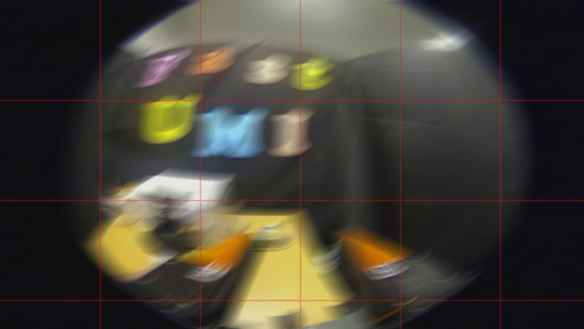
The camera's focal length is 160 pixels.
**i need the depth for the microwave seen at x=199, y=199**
466 mm

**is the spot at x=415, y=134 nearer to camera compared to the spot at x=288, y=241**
yes

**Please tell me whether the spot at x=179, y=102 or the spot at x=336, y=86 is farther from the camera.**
the spot at x=336, y=86

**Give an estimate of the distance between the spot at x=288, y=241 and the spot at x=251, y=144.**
648 mm

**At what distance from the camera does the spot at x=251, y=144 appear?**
904 mm

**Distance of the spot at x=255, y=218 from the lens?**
783 mm

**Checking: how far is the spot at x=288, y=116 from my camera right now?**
941 mm

